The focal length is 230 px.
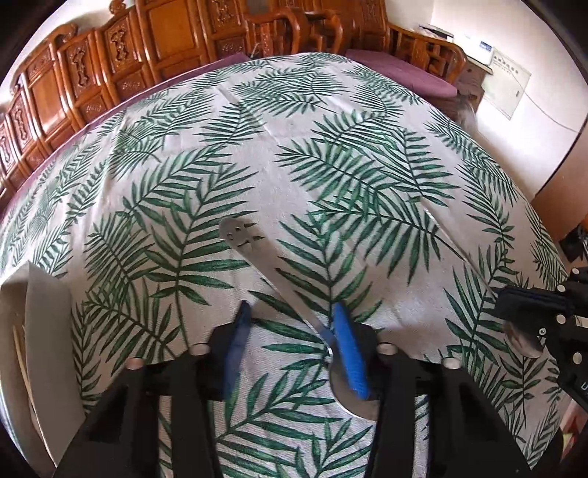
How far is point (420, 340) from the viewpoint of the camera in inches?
4.59

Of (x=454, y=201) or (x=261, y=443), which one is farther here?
(x=454, y=201)

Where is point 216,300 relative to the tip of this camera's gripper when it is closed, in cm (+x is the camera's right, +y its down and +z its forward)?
(-4.7, -0.4, 0.0)

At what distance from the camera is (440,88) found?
1.958ft

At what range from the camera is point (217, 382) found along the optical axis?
0.069m

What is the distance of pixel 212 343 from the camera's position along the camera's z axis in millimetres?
83

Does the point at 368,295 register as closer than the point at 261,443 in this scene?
No

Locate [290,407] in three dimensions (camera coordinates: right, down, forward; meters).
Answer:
(-0.002, 0.086, 0.102)

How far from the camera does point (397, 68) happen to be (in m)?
0.613

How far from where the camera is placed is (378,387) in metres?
0.066

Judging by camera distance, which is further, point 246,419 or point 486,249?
point 486,249

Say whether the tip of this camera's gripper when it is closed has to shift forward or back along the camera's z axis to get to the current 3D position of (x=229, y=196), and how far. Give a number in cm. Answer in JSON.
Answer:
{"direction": "forward", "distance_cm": 3.8}

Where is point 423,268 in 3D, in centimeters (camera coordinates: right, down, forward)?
(9.1, 1.3, 13.9)

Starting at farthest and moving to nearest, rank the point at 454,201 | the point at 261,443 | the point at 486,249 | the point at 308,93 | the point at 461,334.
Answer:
1. the point at 308,93
2. the point at 454,201
3. the point at 486,249
4. the point at 461,334
5. the point at 261,443

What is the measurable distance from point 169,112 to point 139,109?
10.9 centimetres

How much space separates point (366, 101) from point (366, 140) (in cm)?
10.9

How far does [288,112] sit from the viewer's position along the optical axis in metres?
0.230

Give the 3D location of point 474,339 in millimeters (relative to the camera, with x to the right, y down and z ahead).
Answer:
(127, 63, 112)

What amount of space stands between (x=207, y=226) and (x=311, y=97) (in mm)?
226

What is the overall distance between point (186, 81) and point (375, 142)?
0.391 metres

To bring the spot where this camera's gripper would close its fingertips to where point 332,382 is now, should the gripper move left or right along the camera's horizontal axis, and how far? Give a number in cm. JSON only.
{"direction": "right", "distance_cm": 2.1}

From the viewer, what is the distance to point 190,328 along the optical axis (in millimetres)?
122

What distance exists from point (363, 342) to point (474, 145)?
33.5cm

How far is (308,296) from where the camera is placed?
0.132 metres

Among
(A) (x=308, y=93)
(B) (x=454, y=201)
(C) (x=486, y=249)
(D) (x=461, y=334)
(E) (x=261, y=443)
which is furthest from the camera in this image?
(A) (x=308, y=93)

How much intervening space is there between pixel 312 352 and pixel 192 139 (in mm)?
236

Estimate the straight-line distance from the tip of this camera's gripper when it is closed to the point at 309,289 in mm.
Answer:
15
